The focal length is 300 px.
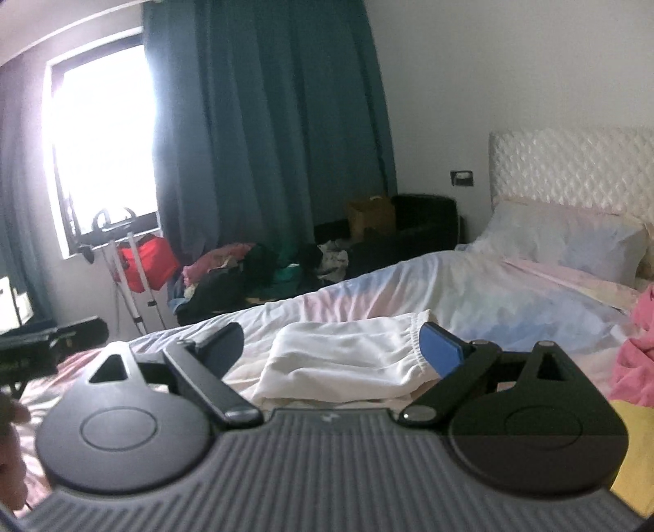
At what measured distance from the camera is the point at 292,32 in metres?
1.751

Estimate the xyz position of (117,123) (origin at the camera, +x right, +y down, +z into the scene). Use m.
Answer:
(-1.495, -0.945, 1.545)

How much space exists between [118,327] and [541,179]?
2.564 m

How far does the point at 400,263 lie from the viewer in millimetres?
1039

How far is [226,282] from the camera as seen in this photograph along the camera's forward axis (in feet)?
4.342

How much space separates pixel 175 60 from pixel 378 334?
2.055 m

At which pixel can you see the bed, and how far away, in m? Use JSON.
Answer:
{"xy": [469, 295], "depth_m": 0.762}

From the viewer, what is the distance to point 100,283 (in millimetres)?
1633

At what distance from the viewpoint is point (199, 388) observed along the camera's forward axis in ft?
0.216

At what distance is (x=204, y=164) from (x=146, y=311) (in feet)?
3.076

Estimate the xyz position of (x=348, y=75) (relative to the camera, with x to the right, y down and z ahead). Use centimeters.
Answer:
(10.5, -137.8, 196.8)

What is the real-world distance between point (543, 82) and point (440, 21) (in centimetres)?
82.9

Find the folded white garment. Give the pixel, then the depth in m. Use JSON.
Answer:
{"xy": [343, 360], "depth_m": 0.503}

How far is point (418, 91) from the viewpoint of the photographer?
1796 millimetres

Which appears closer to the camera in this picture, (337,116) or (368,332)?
(368,332)

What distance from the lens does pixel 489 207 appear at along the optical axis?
158.0 centimetres

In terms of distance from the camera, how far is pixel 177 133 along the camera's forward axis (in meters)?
1.587

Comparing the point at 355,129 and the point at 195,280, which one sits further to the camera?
the point at 355,129

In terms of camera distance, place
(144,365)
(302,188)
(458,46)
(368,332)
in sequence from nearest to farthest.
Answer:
1. (144,365)
2. (368,332)
3. (458,46)
4. (302,188)
